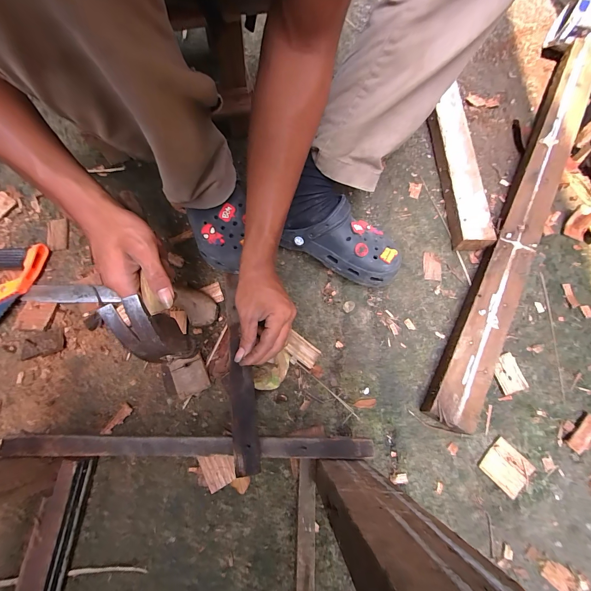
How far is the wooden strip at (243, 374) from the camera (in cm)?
39.1
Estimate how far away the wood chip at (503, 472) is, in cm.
42.9
